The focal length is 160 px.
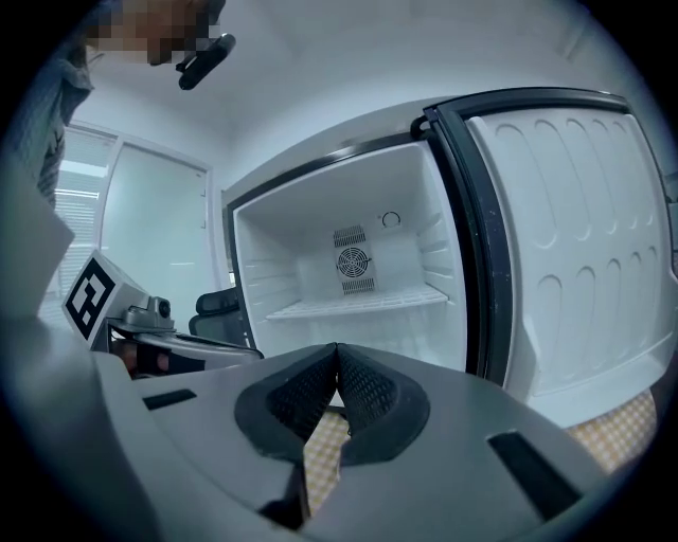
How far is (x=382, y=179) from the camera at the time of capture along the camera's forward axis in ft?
0.877

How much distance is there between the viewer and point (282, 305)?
0.388 m

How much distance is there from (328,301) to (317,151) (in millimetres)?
1382

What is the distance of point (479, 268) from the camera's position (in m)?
0.142

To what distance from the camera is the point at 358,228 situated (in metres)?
0.431

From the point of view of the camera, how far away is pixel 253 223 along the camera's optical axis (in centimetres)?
33.0

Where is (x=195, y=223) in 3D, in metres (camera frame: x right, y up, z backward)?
(-1.326, 0.410, -1.153)

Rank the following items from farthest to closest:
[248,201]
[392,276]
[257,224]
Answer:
[392,276] → [257,224] → [248,201]

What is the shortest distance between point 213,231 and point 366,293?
1.593 metres

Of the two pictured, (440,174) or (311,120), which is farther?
(311,120)

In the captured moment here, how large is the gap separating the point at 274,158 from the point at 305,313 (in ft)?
4.741

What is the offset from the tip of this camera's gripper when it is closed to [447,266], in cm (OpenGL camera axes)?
(16.6, 5.6, -10.3)

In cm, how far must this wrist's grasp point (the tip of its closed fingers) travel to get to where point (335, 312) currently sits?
17.5

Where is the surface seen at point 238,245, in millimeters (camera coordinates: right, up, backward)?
(-206, 48, -295)

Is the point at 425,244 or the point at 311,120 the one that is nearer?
the point at 425,244

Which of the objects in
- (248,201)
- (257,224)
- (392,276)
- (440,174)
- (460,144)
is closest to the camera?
(460,144)

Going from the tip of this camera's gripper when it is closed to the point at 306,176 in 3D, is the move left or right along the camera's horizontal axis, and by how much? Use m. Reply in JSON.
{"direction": "left", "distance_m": 0.047}

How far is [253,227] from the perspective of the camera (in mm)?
334

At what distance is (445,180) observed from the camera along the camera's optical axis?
6.96 inches

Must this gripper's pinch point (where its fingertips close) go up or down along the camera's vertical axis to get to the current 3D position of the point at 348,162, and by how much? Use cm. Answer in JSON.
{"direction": "up", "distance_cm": 21.6}

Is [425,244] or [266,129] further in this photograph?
[266,129]

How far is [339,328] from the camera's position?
459 mm

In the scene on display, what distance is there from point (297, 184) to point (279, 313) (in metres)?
0.269

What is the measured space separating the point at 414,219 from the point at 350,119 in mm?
1188

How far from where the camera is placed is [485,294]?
13.8 cm

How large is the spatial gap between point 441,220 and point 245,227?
0.367 m

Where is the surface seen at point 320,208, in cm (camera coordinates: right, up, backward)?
(-4.4, 14.1, -35.9)
